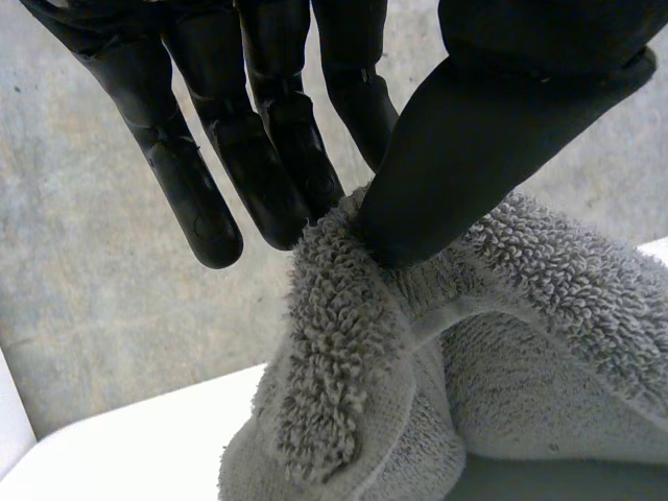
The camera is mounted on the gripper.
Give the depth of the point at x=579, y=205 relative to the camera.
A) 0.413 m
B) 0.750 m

B)

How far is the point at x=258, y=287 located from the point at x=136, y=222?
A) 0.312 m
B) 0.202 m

B)

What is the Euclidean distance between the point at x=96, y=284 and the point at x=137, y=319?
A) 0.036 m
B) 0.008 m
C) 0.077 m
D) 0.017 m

C)

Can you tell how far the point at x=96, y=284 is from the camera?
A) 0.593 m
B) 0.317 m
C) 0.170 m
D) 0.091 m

A)

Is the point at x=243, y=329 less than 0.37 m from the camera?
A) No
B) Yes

A)

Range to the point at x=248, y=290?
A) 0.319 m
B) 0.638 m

B)

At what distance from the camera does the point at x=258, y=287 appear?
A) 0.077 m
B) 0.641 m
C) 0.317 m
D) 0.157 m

B)

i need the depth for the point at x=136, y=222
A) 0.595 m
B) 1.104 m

A)

